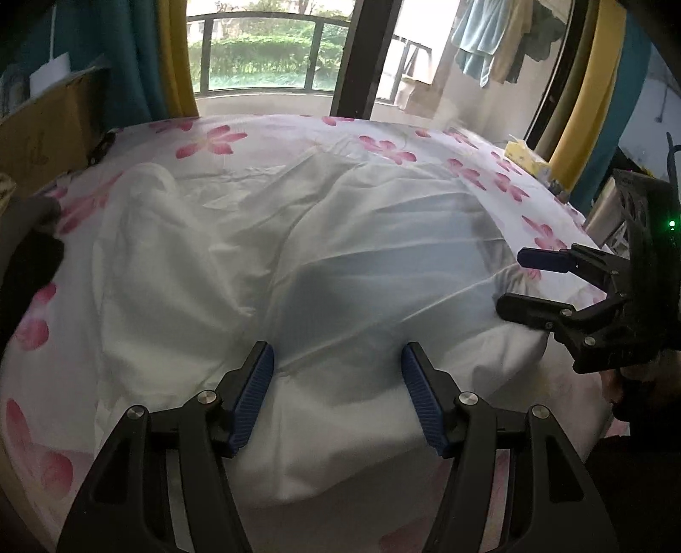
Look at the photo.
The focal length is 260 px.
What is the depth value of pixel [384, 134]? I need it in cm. 39.6
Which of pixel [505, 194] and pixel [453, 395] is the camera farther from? pixel [505, 194]
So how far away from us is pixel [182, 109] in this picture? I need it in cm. 30.0
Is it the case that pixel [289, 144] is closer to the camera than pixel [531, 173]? Yes
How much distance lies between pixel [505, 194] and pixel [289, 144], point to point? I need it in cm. 33.6
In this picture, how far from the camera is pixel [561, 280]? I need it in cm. 23.2
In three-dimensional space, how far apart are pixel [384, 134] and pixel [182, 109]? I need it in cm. 34.0
